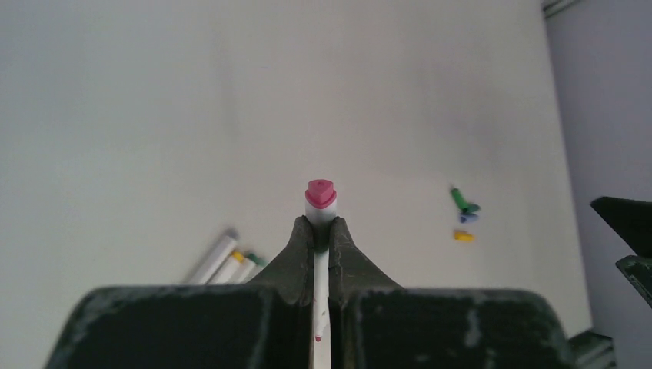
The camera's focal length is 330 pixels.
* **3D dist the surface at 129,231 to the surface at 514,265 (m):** 0.55
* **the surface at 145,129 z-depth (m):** 0.28
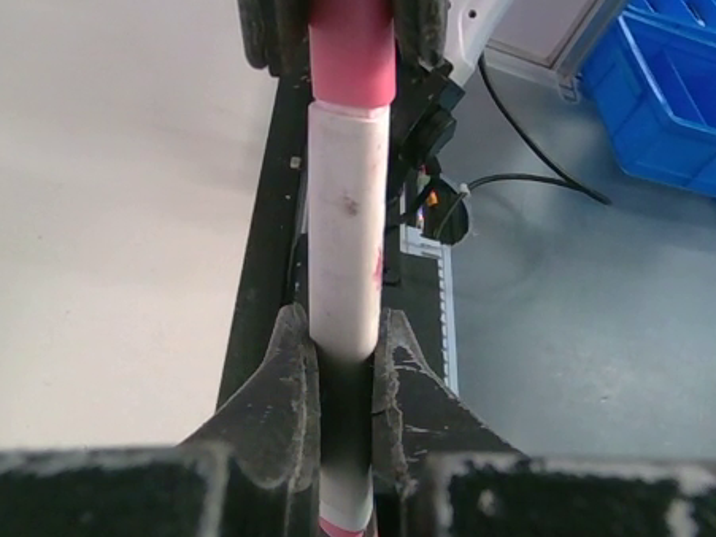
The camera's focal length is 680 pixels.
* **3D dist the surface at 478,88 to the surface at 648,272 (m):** 0.27
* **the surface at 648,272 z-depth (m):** 0.67
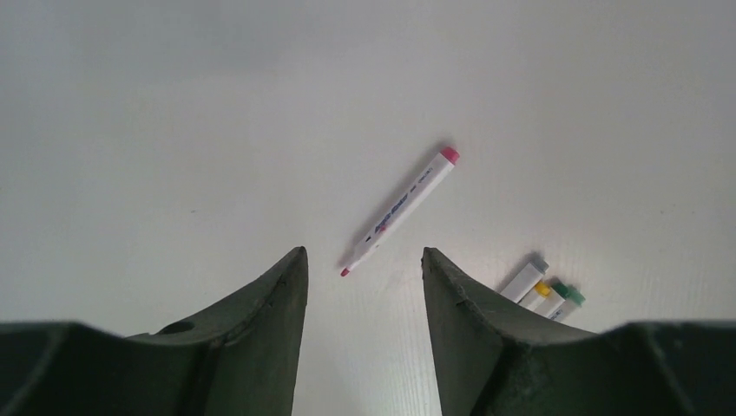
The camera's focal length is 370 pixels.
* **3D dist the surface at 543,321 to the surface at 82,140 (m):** 0.27
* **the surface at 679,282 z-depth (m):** 0.27
